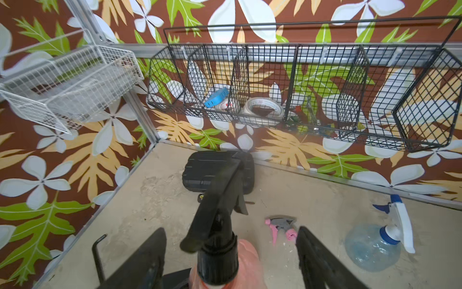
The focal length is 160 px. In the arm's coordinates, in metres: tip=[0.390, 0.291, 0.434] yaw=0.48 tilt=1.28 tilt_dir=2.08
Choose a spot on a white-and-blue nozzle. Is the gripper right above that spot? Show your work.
White-and-blue nozzle: pixel (400, 225)
Going straight down, the gripper lands at: (235, 251)
Offset right in the image: about 0.290 m
Offset up in the image: about 0.091 m
Image right, in the arm's axes = (cos(yaw), sin(yaw)) = (cos(0.48), sin(0.48)) = (0.887, 0.462)
Image up, in the arm's axes = (-sin(yaw), cos(yaw)) = (-0.462, 0.887)
Move = offset right * image right + offset up * image up = 0.290 * (0.887, 0.462) + 0.091 * (-0.462, 0.887) = (0.215, 0.215) m
Target = tip + move = (0.390, 0.291) + (0.215, 0.215) = (0.605, 0.506) m
Distance to move = sqrt(0.215^2 + 0.215^2) = 0.304 m
Lined up (within 0.02 m)? 0.304 >= 0.02, so no
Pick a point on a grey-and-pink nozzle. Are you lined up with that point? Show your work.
Grey-and-pink nozzle: pixel (281, 225)
Going straight down, the gripper lands at: (235, 251)
Offset right in the image: about 0.103 m
Offset up in the image: about 0.161 m
Image right, in the arm's axes = (cos(yaw), sin(yaw)) = (cos(0.48), sin(0.48)) = (0.887, 0.462)
Image up, in the arm's axes = (-sin(yaw), cos(yaw)) = (-0.462, 0.887)
Move = offset right * image right + offset up * image up = 0.103 * (0.887, 0.462) + 0.161 * (-0.462, 0.887) = (0.017, 0.190) m
Target = tip + move = (0.390, 0.291) + (0.017, 0.190) = (0.407, 0.481) m
Distance to move = sqrt(0.017^2 + 0.190^2) = 0.191 m
Lined up (within 0.02 m)? 0.191 >= 0.02, so no
